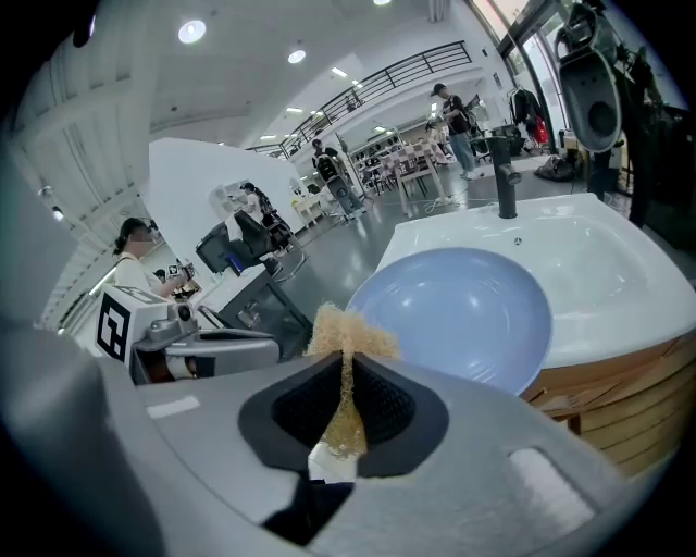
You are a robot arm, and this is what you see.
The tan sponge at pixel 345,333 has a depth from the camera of 0.118 meters.
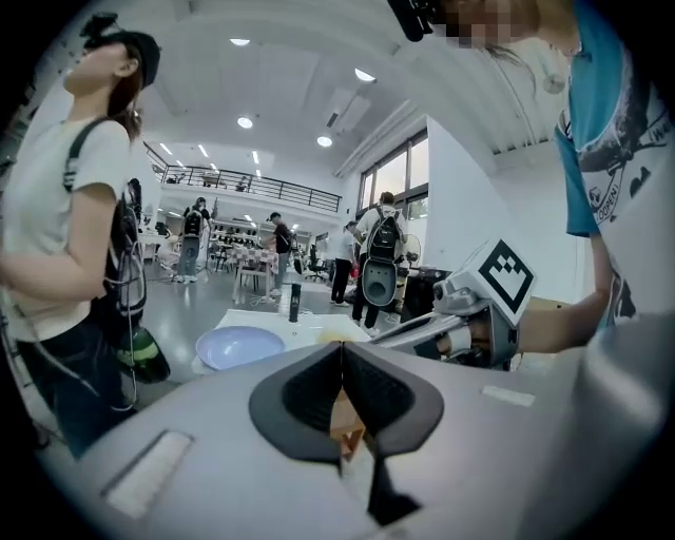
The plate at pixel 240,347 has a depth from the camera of 0.397 meters.
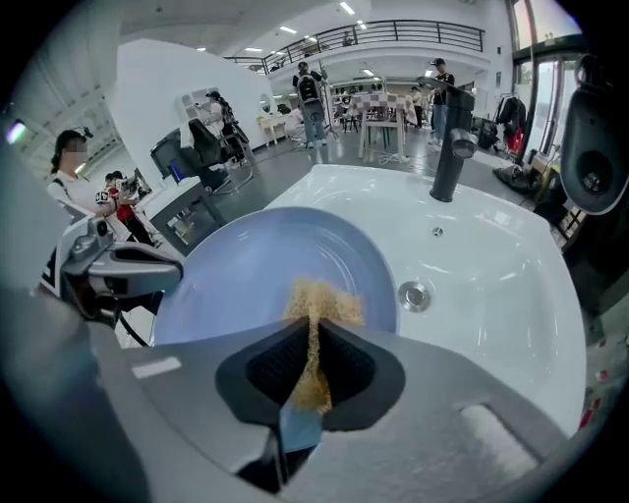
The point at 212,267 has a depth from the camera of 0.171 meters.
